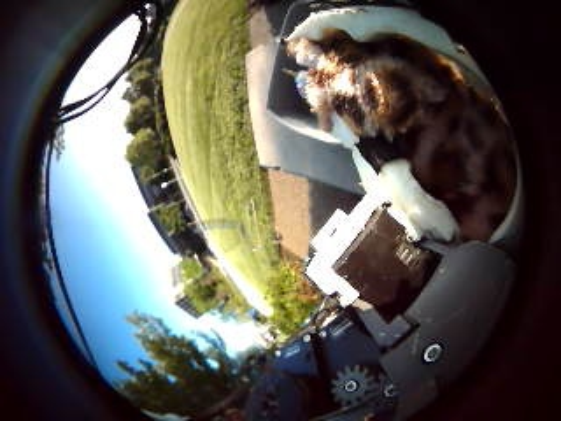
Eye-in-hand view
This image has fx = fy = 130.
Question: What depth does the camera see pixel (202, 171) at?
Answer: I'd say 347.2 centimeters.

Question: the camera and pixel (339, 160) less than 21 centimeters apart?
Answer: no

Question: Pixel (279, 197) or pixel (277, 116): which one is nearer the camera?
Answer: Pixel (277, 116) is closest.

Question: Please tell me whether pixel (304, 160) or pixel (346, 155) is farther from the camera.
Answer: It's pixel (304, 160).

